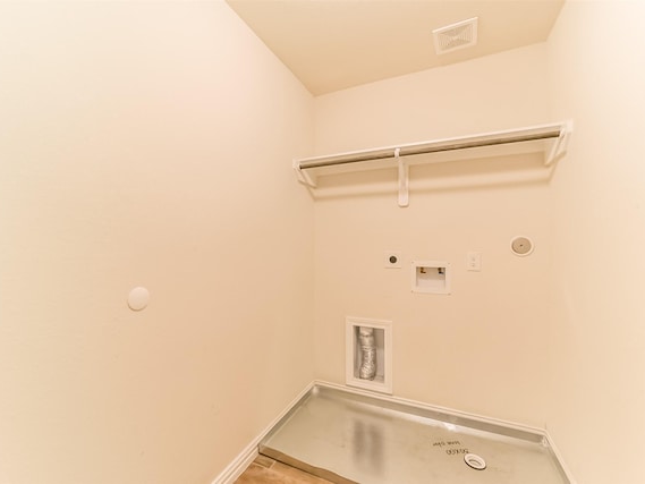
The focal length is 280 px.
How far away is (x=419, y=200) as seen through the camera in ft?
6.26

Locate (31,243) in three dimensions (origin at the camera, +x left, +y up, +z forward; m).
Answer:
(0.75, 0.00, 0.69)

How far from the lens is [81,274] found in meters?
0.80

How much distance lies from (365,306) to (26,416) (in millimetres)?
1723

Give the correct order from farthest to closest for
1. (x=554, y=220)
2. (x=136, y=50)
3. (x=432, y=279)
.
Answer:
(x=432, y=279), (x=554, y=220), (x=136, y=50)

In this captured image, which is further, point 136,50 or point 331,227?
point 331,227

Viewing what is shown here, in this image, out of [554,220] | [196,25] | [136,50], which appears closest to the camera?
[136,50]

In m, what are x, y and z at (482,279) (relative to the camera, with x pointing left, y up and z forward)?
(-0.97, -0.23, 1.77)

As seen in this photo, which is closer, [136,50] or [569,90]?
[136,50]

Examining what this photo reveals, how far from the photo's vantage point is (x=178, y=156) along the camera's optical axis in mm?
1098

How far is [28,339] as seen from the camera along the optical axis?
0.69 meters

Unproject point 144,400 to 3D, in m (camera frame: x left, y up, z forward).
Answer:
(0.63, -0.56, 0.97)

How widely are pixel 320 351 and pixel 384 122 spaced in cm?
176

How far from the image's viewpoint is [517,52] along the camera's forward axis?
1.72 m

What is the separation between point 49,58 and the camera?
727 millimetres

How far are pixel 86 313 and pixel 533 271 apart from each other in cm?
210

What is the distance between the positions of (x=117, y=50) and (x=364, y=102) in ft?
5.25

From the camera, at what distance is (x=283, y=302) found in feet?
5.91

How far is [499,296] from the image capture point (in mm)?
1735

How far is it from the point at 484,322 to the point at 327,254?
1109 millimetres

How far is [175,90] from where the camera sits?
1.09m

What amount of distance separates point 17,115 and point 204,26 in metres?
0.88

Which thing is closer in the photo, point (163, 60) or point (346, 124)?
point (163, 60)
